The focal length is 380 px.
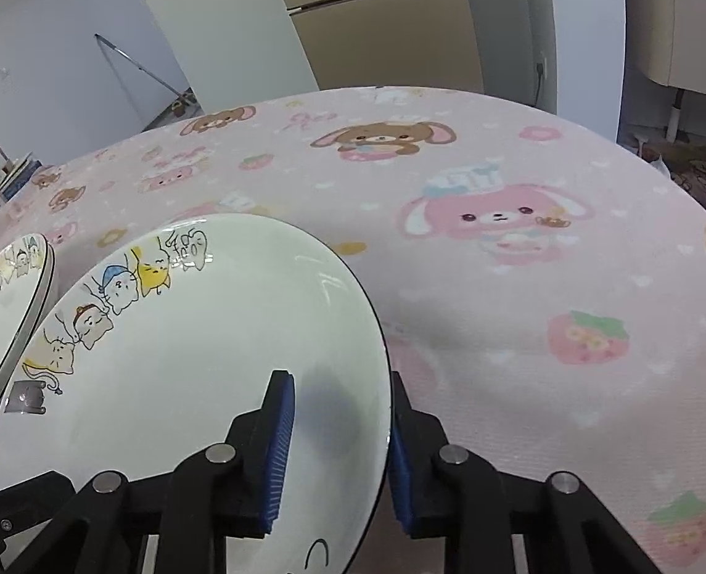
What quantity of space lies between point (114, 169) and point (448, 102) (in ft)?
1.224

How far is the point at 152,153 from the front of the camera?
0.356 m

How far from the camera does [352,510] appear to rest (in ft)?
0.279

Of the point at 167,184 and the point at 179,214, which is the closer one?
the point at 179,214

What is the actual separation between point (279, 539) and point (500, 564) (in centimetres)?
7.6

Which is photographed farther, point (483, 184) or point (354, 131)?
point (354, 131)

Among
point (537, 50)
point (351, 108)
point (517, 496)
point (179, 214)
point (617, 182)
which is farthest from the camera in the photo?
point (537, 50)

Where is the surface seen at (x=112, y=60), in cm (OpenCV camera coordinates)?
(-194.1, -187.6, 222.6)

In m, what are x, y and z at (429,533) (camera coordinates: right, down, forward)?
(0.016, 0.050, 0.065)

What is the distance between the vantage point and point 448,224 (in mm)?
175

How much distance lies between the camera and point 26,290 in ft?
0.761

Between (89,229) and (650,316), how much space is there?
1.341 feet

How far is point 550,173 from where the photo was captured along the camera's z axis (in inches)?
7.12

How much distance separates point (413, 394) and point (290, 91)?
187.7 centimetres

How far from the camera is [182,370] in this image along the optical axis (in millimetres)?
156

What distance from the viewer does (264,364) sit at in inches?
5.81

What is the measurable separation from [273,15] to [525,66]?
112.3 centimetres

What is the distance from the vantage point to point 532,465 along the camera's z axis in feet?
0.329

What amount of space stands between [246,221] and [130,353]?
0.091m

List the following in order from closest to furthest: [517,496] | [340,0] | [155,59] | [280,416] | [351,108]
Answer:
1. [517,496]
2. [280,416]
3. [351,108]
4. [340,0]
5. [155,59]

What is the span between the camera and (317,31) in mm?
932

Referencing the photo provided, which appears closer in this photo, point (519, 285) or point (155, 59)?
point (519, 285)

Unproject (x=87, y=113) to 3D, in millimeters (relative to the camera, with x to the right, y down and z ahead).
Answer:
(-2024, -1349, 2158)
